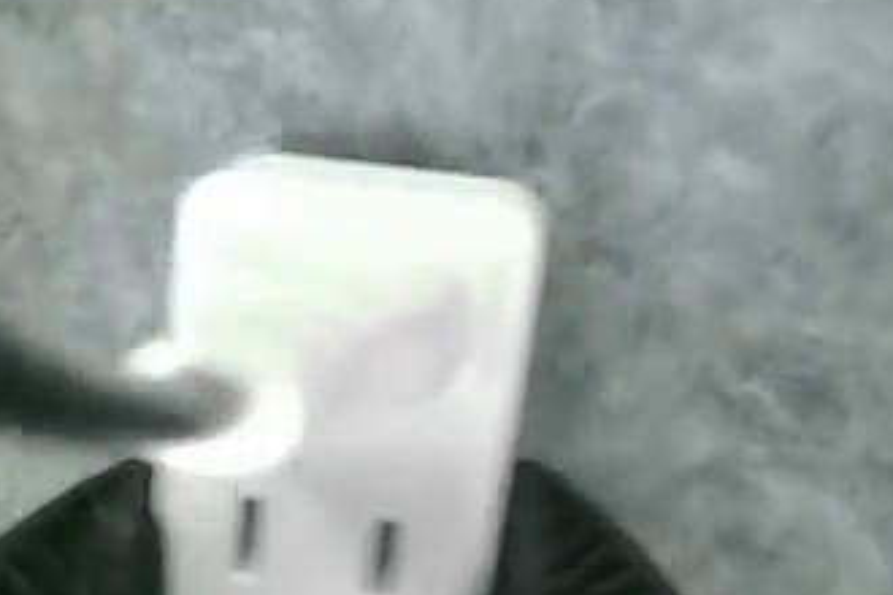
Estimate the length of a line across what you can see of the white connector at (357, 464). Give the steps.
Actual size ≈ 2.7 cm
Edges: (201, 442), (506, 485)
Apparent size = √((506 - 201)² + (485 - 442)²) = 308 px
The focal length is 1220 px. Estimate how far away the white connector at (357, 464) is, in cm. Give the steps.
Depth = focal length × actual size / apparent size = 1220 × 2.7 / 308 = 10.7 cm
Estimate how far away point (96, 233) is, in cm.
12.1
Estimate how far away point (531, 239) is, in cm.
10.2
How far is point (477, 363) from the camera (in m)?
0.104
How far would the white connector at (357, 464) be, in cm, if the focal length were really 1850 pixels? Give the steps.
Depth = focal length × actual size / apparent size = 1850 × 2.7 / 308 = 16.2 cm
